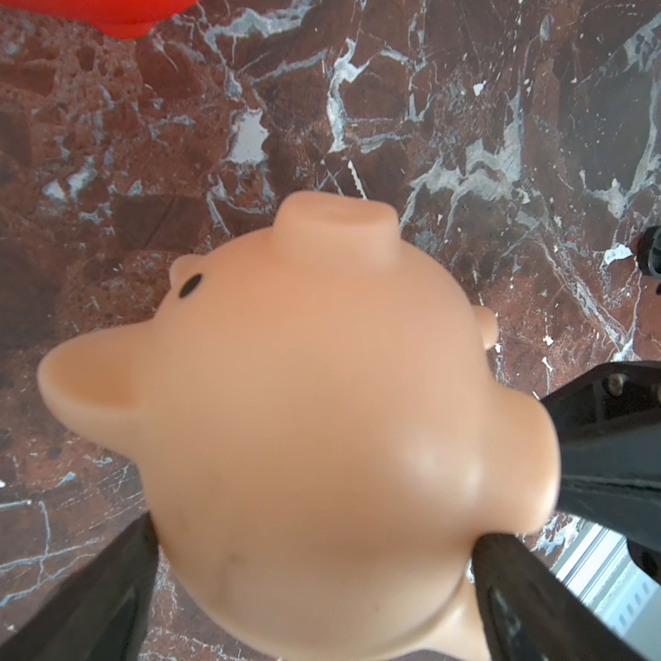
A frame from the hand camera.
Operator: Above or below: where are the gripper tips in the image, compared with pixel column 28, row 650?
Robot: above
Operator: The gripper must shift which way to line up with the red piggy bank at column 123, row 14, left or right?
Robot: left
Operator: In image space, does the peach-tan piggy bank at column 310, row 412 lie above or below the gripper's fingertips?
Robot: above
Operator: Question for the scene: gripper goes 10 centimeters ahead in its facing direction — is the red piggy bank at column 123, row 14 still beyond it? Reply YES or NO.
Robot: NO
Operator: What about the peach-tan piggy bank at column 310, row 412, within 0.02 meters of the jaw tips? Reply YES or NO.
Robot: NO
